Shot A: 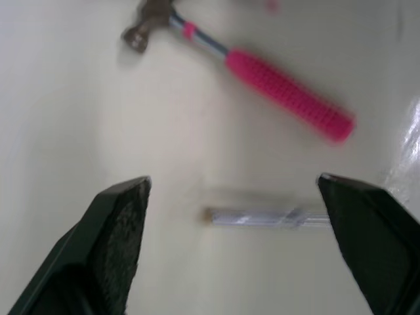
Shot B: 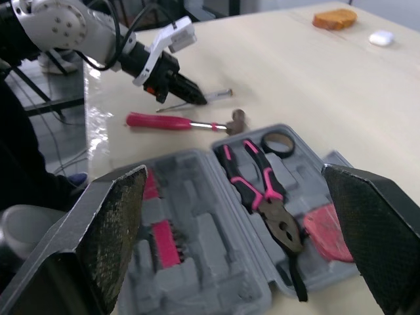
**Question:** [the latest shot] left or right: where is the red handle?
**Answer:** Left

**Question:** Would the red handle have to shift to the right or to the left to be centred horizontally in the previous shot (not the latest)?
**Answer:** Left

